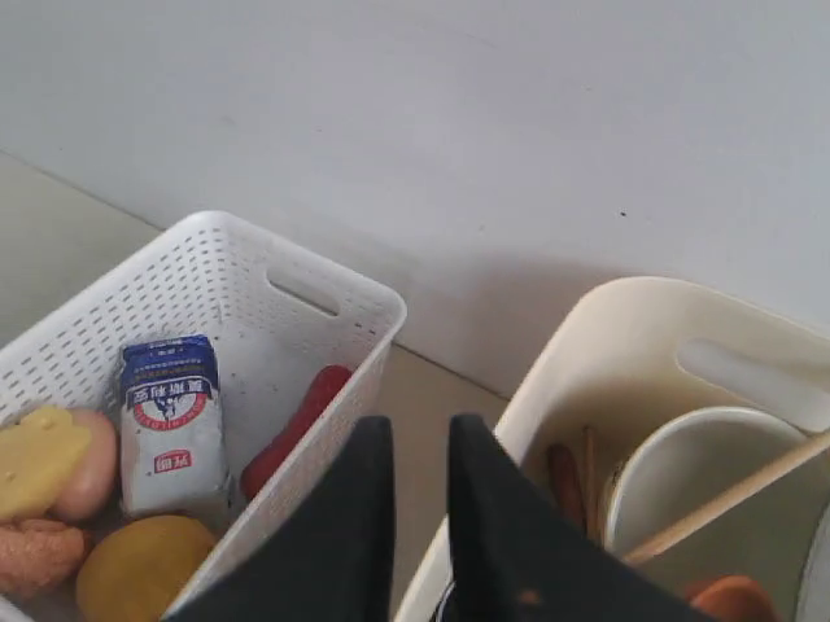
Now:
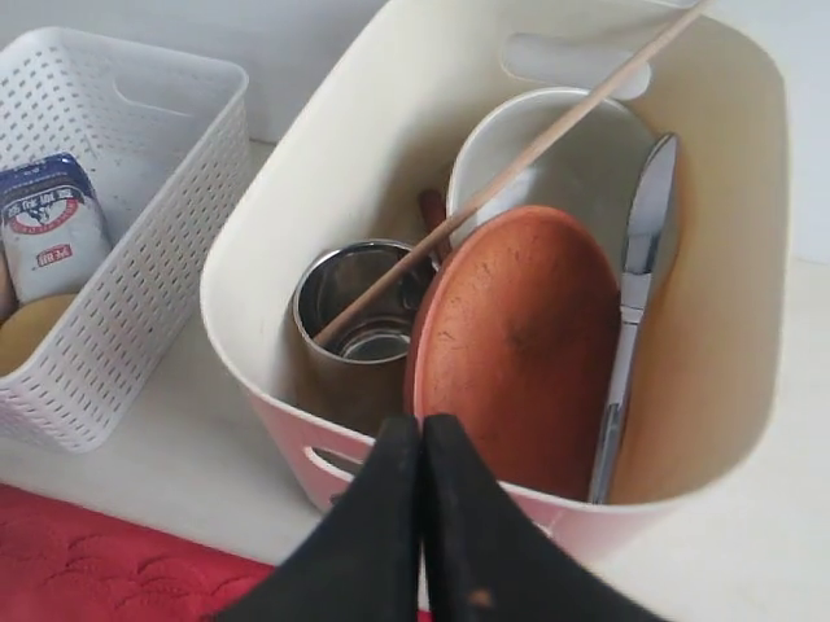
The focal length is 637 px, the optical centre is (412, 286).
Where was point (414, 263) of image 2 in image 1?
hidden
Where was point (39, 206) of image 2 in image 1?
[167, 397]
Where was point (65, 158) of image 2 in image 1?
[201, 341]
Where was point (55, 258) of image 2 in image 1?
[173, 465]
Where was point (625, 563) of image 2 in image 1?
out of view
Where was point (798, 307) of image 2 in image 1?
out of view
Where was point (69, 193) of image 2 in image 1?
[200, 386]
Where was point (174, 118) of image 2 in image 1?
[313, 315]
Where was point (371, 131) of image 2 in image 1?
[534, 413]
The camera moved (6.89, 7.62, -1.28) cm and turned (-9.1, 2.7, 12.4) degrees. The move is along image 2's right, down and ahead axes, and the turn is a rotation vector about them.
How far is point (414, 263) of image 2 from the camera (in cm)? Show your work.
In image 1: hidden, so can't triangulate
Estimated depth ≈ 27.9 cm
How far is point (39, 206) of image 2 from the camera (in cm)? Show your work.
In image 1: (167, 397)
Lens distortion: small
With the camera's turn undone = (167, 397) rotated by (9.1, -2.7, -12.4) degrees = (157, 349)
Disparity in y = 349 − 206 = 143 px
Pixels from centre = 349 − 286 = 63 px
Depth = (focal length × move down − pixels from centre × move ahead) / disparity = (637 × 7.62 − 63 × (-1.28)) / 143 = (4853.94 − (-80.64)) / 143 = 4934.58 / 143 = 34.5 cm
